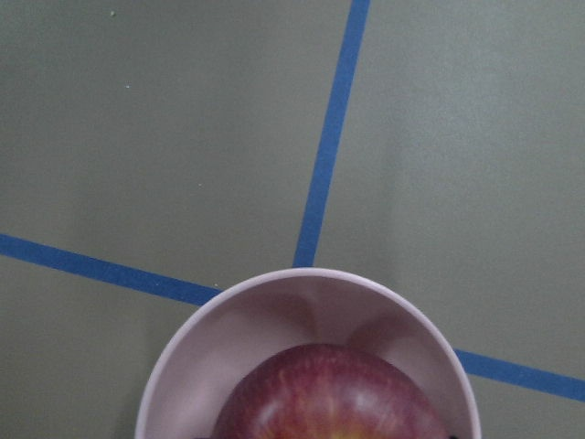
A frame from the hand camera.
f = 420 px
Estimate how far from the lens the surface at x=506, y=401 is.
It's 20.3 cm away.
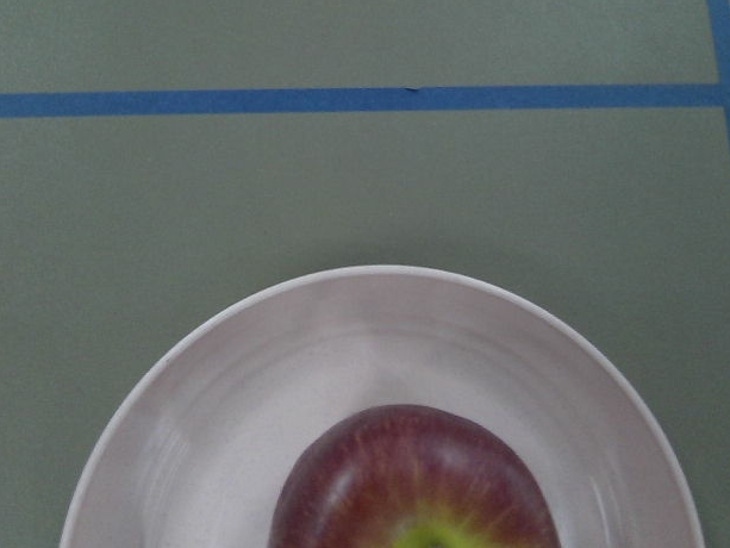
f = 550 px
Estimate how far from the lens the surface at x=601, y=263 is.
It's 21.4 cm away.
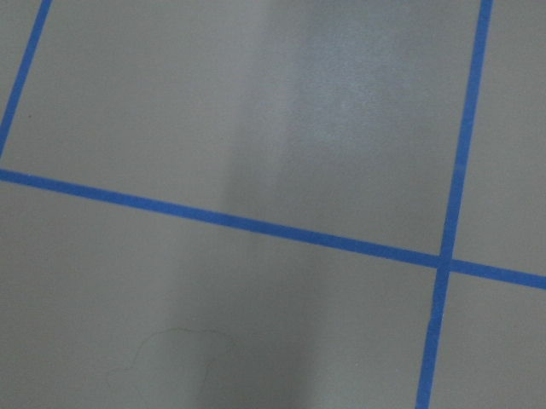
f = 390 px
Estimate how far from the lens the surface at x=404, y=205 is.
It's 32.8 cm away.
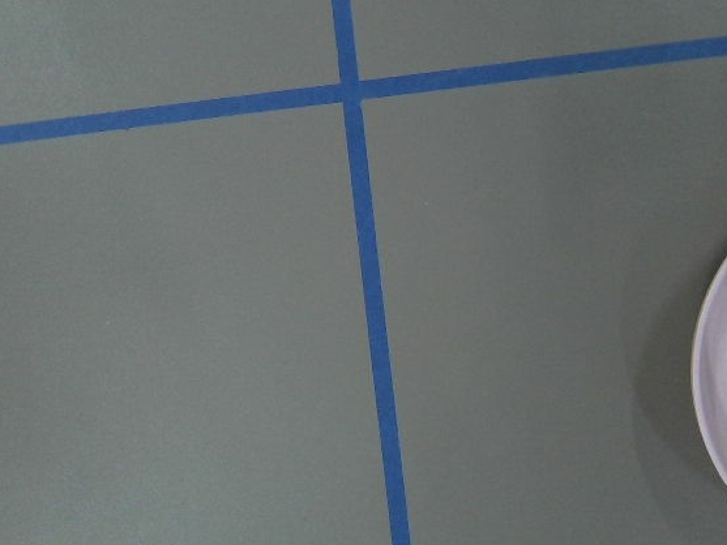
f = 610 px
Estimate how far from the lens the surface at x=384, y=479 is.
It's 33.1 cm away.
